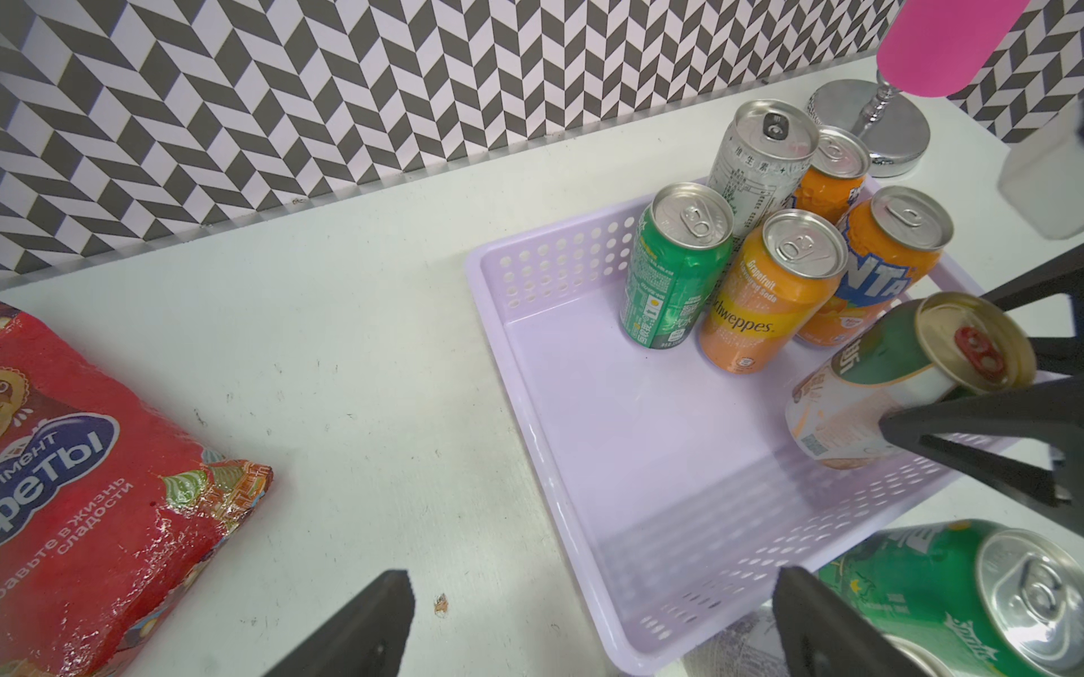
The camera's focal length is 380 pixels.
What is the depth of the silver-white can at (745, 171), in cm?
23.9
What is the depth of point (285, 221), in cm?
38.2
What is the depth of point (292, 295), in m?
0.347
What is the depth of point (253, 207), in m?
0.394
